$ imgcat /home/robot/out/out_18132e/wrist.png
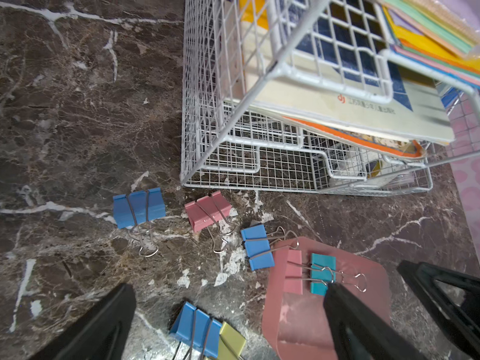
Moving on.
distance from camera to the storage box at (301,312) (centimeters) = 28
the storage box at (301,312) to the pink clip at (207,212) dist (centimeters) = 19
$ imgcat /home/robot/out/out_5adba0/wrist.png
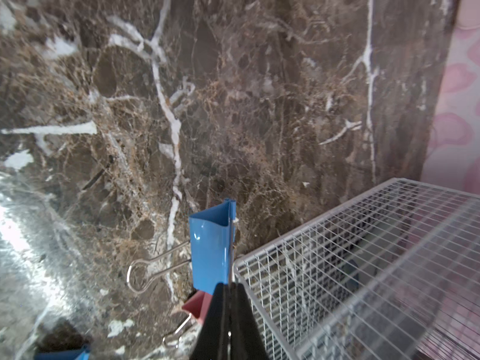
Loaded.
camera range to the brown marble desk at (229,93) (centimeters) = 15
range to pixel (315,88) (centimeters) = 20
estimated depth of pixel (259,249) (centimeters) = 21
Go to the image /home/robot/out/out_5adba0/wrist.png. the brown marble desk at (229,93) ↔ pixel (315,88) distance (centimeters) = 9
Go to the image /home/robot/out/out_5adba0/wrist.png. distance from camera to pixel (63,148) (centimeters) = 11
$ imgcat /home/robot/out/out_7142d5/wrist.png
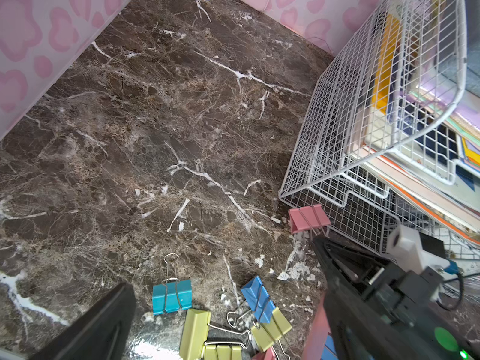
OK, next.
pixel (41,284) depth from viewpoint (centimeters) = 24
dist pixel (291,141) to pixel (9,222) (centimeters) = 45
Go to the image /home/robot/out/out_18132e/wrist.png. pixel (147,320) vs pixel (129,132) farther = pixel (129,132)
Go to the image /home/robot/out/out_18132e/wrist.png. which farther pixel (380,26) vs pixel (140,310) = pixel (140,310)
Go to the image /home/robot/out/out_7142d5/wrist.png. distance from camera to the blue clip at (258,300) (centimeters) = 29
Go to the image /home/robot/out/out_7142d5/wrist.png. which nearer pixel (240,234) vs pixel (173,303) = pixel (173,303)
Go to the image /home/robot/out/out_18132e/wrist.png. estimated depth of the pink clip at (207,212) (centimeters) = 23
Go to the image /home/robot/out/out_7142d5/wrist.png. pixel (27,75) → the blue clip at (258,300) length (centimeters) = 48
